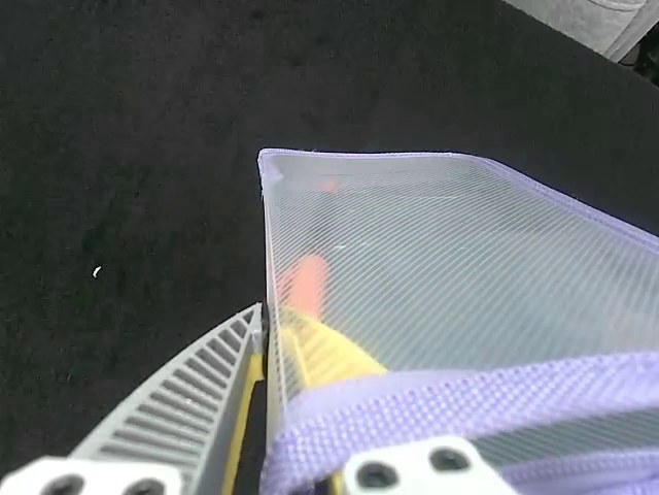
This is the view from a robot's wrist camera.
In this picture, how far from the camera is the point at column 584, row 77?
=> 32.0 cm.
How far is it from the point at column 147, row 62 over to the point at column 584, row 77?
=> 29.6 cm.
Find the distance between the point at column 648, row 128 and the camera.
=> 31.5 cm.
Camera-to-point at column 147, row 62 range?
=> 31.2 cm.
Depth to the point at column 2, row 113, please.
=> 30.5 cm.
